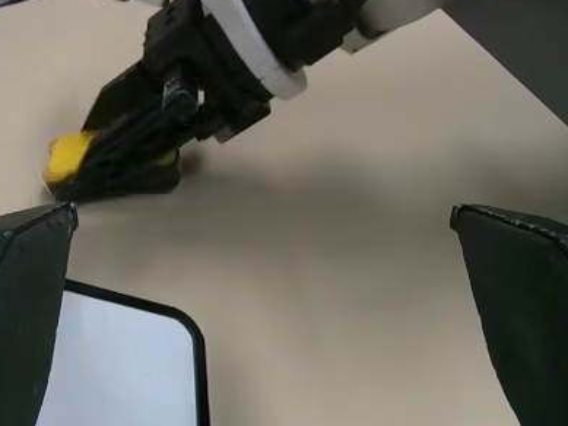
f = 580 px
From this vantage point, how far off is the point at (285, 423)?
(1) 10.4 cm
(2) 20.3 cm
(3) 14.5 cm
2
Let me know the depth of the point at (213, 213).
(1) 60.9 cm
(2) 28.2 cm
2
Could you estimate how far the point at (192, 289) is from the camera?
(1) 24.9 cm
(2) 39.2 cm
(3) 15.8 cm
1
